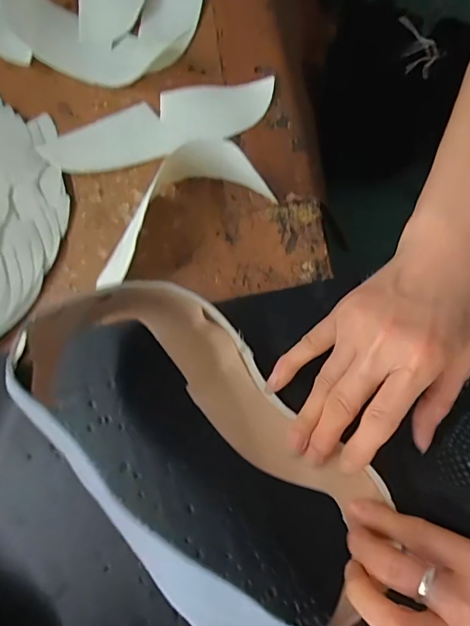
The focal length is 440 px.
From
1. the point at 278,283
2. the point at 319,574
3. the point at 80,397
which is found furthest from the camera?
the point at 278,283

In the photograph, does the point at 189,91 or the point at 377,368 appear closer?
the point at 377,368

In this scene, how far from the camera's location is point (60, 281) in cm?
37.6

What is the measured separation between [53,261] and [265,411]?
214 millimetres

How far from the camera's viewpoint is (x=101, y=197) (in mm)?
396

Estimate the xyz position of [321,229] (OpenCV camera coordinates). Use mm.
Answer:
(72, -66, 355)

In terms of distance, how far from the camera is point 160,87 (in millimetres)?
421

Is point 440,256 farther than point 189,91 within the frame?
No

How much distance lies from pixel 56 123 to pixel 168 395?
0.884ft

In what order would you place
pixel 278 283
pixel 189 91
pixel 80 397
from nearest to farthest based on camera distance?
pixel 80 397 → pixel 278 283 → pixel 189 91

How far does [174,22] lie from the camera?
426mm

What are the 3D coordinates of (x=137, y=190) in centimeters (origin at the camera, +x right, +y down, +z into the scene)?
(-7.8, -10.0, 39.1)

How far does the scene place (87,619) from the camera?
27.3 centimetres

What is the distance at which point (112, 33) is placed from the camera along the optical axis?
436 mm

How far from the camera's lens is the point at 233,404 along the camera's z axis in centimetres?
29.7

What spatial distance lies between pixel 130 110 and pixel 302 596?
40.8 cm

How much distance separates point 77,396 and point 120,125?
239 mm

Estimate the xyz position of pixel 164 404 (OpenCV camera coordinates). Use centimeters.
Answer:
(-4.9, 6.8, 31.7)

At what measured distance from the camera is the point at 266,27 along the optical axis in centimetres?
42.9

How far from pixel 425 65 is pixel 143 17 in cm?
88.2

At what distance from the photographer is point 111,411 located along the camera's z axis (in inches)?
12.42

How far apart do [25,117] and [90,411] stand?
0.900ft

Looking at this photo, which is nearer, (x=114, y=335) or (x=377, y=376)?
(x=377, y=376)
